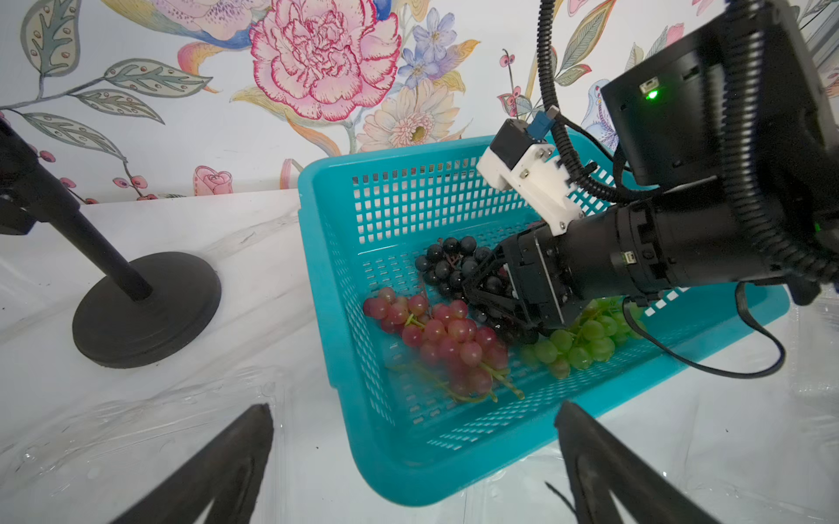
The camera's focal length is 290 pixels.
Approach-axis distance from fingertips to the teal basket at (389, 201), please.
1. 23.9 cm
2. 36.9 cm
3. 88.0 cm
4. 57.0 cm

1.

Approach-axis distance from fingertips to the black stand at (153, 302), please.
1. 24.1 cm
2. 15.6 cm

2.

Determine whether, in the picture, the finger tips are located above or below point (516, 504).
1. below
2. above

2.

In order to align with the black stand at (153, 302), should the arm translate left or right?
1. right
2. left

2.

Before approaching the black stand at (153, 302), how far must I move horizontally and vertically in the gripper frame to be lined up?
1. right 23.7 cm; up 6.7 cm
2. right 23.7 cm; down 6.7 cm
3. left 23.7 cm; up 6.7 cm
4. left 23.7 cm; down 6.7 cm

4.

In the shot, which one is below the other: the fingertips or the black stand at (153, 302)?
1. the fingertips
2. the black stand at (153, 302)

1.

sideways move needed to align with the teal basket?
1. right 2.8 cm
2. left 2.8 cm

2.

